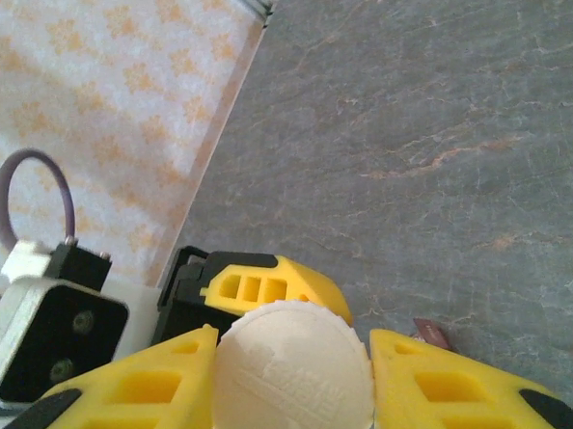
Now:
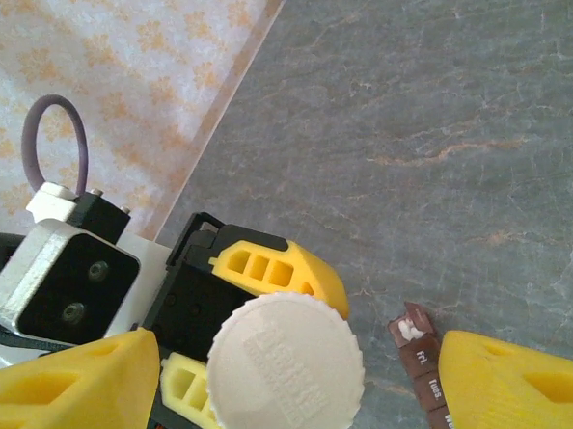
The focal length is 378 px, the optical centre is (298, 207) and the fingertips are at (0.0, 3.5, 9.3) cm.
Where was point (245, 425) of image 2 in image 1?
out of view
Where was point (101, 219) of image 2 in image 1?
[80, 268]
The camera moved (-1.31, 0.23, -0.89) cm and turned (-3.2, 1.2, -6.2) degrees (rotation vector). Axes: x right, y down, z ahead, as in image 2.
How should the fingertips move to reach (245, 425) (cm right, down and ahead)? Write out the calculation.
Same point in image 1: out of view, so can't triangulate
Depth ≈ 9.1 cm
Right of the camera = (x − centre x) × depth ÷ focal length = (245 − 298) × 9.1 ÷ 378 = -1.3 cm
Down from the camera = (y − centre y) × depth ÷ focal length = (425 − 207) × 9.1 ÷ 378 = 5.2 cm
From the fingertips = (right, down, depth) − fingertips = (-1.3, 5.2, 9.1) − (0.0, 3.5, 9.3) = (-1.3, 1.7, -0.2) cm
Is that point where the fingertips would close? maybe
